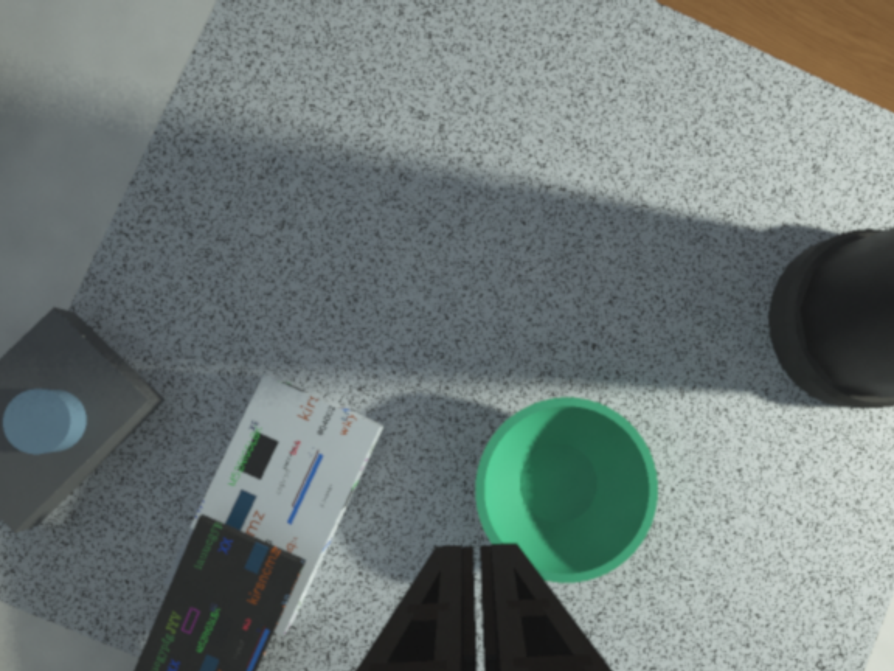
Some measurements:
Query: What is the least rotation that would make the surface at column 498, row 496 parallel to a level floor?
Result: 48 degrees.
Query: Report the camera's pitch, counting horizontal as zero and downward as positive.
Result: 84 degrees.
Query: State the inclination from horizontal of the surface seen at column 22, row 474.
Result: 0 degrees.
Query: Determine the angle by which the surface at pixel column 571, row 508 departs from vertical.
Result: 90 degrees.
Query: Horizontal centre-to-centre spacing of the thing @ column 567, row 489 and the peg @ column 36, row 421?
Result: 0.24 metres.
